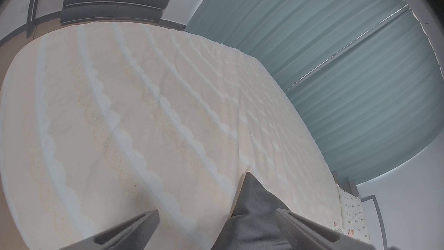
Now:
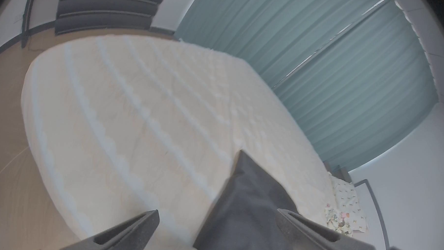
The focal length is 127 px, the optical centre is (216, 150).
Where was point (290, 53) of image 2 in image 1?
[305, 55]
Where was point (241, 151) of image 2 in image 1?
[247, 174]
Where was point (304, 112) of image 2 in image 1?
[316, 119]
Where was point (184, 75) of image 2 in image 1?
[182, 68]
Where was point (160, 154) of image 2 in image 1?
[126, 188]
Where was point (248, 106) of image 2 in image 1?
[260, 111]
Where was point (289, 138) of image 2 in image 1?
[302, 149]
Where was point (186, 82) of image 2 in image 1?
[183, 78]
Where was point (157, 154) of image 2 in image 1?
[122, 188]
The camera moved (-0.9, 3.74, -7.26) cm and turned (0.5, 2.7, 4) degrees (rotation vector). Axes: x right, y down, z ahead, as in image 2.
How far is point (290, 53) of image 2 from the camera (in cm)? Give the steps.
Match in image 1: (305, 55)
Lens distortion: too large to triangulate
Depth ≈ 108.9 cm
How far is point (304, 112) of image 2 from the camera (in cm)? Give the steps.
Match in image 1: (316, 119)
Lens distortion: too large to triangulate
Depth ≈ 134.5 cm
